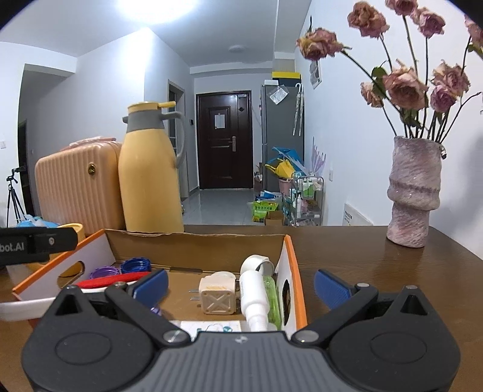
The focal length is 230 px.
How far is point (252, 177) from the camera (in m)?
4.668
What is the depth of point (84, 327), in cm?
4.9
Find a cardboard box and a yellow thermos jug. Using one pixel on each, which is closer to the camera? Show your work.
Cardboard box: at (275, 218), depth ≈ 221.0 cm
Yellow thermos jug: at (148, 161), depth ≈ 42.5 cm
Comparison: 42.5 < 221.0
Closer: yellow thermos jug
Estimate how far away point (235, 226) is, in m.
0.576
